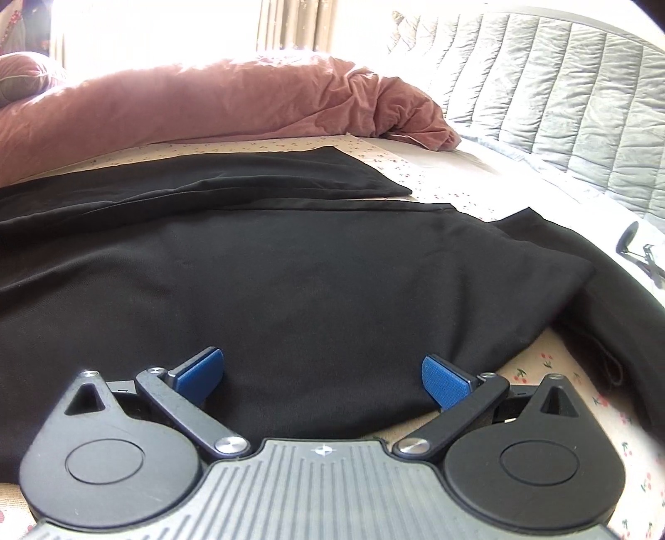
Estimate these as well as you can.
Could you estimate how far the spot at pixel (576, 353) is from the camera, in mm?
about 157 mm

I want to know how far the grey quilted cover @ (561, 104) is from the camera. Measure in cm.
about 58.4 cm

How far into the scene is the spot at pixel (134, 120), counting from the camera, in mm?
about 411 mm

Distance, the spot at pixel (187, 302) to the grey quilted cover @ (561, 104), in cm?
about 102.9 cm

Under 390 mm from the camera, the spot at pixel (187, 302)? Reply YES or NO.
YES

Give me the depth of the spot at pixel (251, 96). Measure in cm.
about 51.2 cm

